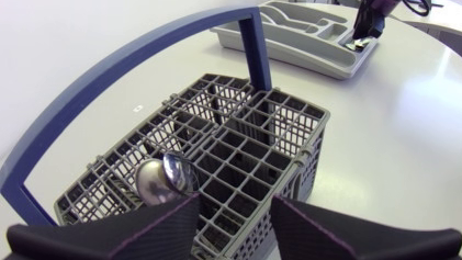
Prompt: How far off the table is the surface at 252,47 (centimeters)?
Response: 16.7 cm.

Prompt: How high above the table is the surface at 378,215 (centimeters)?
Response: 0.0 cm.

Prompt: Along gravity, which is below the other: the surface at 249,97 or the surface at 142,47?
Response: The surface at 249,97.

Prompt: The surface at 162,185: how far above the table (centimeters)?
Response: 14.5 cm.

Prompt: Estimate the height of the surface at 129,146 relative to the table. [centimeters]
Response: 11.7 cm.

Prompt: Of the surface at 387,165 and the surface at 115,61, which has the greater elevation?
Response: The surface at 115,61.

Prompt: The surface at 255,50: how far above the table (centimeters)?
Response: 16.4 cm.

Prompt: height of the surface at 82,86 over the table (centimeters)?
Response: 21.4 cm.

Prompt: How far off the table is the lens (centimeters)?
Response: 25.8 cm.

